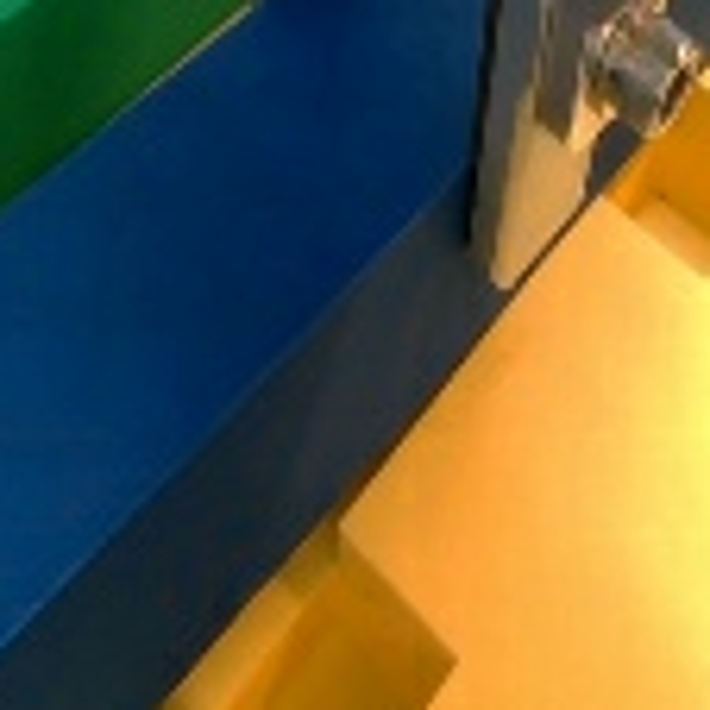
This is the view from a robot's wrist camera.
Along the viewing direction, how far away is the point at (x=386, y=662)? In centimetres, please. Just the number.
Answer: 15.5
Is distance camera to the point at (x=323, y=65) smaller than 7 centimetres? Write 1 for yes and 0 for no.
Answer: 0
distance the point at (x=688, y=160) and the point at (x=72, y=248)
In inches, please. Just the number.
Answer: 5.3
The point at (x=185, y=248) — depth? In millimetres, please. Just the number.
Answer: 118
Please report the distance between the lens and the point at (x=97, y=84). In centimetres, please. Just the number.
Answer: 17.4
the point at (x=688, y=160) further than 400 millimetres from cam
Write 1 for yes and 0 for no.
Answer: 0
